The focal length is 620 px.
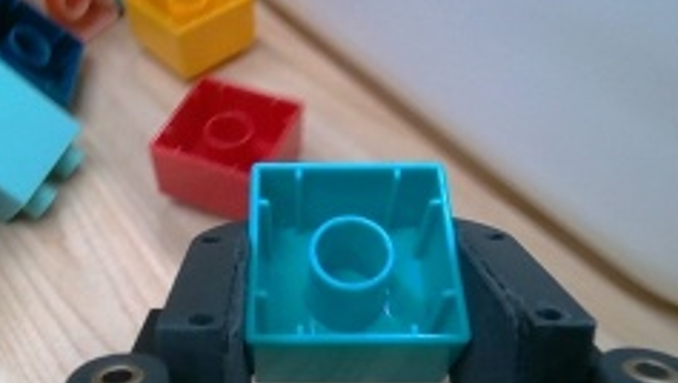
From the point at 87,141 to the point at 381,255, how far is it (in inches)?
5.04

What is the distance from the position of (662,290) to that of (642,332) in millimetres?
12

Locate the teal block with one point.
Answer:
(350,270)

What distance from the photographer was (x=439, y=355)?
9.0 centimetres

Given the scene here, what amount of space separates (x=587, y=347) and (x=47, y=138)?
0.482 ft

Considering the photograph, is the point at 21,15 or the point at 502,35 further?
the point at 21,15

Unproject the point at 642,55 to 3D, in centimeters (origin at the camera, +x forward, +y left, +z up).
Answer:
(12.8, -6.0, 2.7)

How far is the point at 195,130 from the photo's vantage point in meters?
0.174

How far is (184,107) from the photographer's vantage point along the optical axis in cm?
16.9

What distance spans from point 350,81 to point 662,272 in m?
0.113

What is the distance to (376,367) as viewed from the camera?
0.092m

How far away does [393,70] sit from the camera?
0.193 meters

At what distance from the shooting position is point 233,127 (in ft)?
0.561

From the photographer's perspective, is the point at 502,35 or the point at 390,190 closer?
the point at 390,190

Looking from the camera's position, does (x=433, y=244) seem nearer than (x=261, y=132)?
Yes

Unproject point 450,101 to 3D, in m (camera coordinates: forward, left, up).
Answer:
(0.179, -0.031, 0.025)

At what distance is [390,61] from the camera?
0.628 ft

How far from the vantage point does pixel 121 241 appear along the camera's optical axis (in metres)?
0.166
